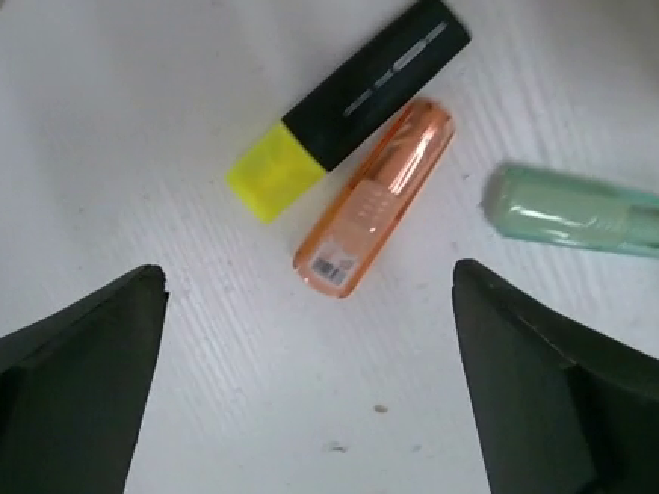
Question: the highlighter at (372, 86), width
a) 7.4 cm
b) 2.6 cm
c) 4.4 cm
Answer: b)

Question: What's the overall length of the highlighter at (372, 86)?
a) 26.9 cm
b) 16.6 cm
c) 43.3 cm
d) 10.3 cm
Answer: d)

